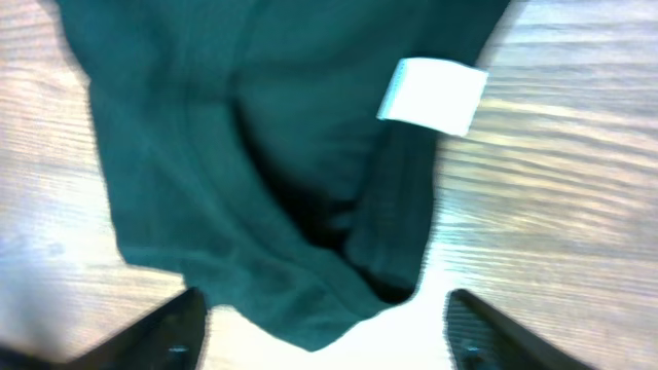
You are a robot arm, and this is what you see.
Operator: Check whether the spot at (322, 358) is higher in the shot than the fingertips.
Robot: No.
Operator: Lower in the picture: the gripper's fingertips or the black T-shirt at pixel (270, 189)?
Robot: The gripper's fingertips are lower in the picture.
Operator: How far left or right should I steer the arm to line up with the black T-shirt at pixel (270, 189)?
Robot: Something like 1.3 inches to the left.
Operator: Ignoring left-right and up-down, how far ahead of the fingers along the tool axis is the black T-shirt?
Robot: I'd say 4.4 inches.
